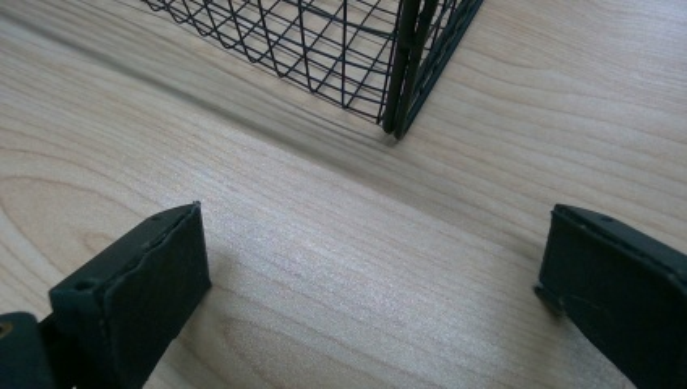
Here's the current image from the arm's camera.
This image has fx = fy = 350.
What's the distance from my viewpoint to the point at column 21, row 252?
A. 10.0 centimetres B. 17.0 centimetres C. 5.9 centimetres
A.
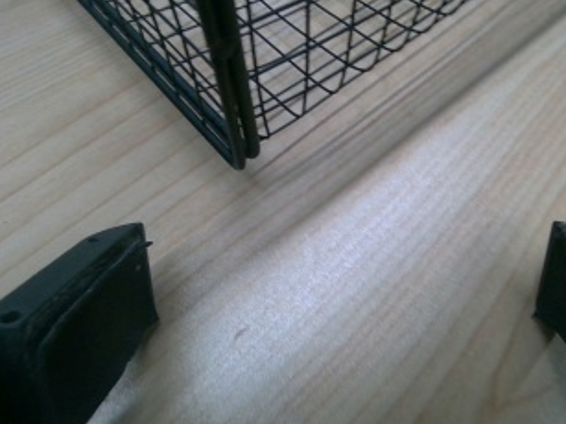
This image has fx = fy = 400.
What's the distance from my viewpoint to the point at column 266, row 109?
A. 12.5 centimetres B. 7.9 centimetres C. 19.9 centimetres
A.
